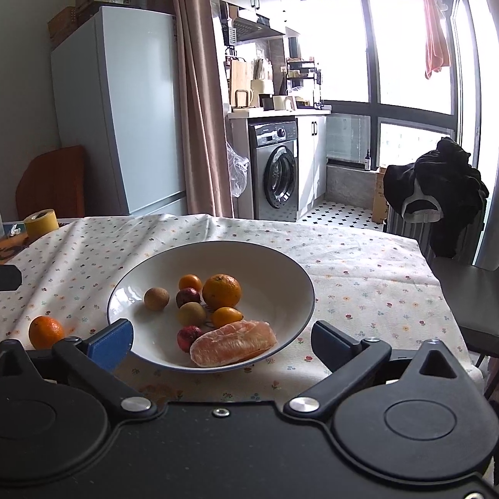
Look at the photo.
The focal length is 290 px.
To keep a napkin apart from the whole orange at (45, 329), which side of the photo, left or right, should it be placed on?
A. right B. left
A

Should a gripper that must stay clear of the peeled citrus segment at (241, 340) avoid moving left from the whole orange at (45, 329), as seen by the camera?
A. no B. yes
A

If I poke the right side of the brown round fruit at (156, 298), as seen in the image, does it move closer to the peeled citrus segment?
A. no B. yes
A

